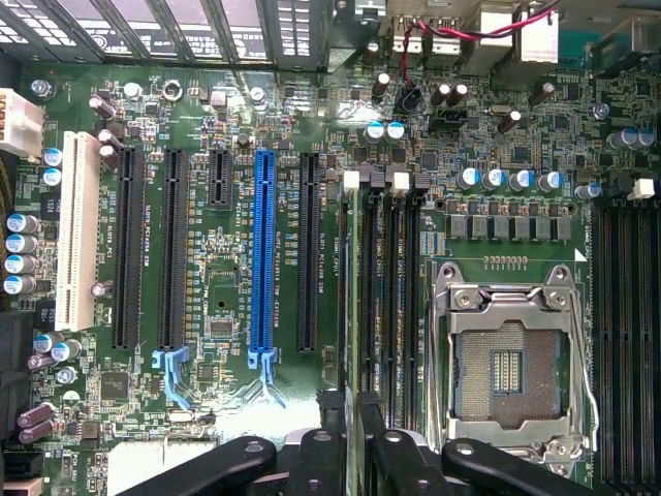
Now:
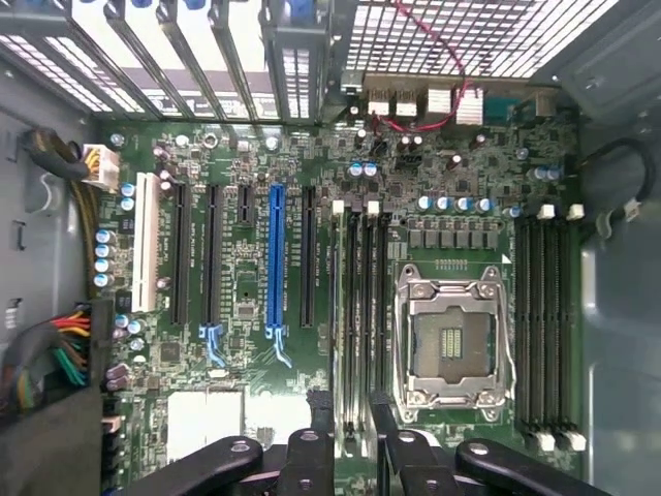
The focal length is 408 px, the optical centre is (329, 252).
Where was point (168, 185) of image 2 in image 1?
[111, 150]
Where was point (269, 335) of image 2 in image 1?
[252, 363]
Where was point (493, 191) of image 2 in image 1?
[561, 162]
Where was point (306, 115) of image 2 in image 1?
[306, 54]
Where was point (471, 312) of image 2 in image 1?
[535, 329]
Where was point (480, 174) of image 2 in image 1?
[544, 138]
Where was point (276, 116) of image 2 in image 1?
[264, 57]
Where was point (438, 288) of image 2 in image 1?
[489, 296]
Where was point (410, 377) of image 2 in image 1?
[451, 420]
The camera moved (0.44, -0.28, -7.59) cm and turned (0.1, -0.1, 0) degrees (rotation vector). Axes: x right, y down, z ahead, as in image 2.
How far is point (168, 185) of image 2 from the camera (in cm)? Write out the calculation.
Same point in image 1: (111, 150)
Lens distortion: small
Corrected for the turn = (111, 150) rotated by (-0.1, 0.1, 0) degrees = (112, 151)
Shift in x = 112 - 168 = -56 px
Pixels from centre = 112 - 329 = -217 px
Depth = (focal length * move right - pixels from centre * move ahead) / shift = (408 * 0.44 - (-217) * (-7.59)) / (-56) = (179.52 - 1647.03) / (-56) = -1467.51 / (-56) = 26.2 cm
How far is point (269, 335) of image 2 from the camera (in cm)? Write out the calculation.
Same point in image 1: (252, 363)
Lens distortion: small
Corrected for the turn = (252, 363) rotated by (-0.1, 0.1, 0) degrees = (253, 364)
Shift in y = 364 - 335 = 29 px
Pixels from centre = 364 - 252 = 112 px
Depth = (focal length * move down - pixels from centre * move ahead) / shift = (408 * (-0.28) - 112 * (-7.59)) / 29 = (-114.24 - (-850.08)) / 29 = 735.84 / 29 = 25.4 cm
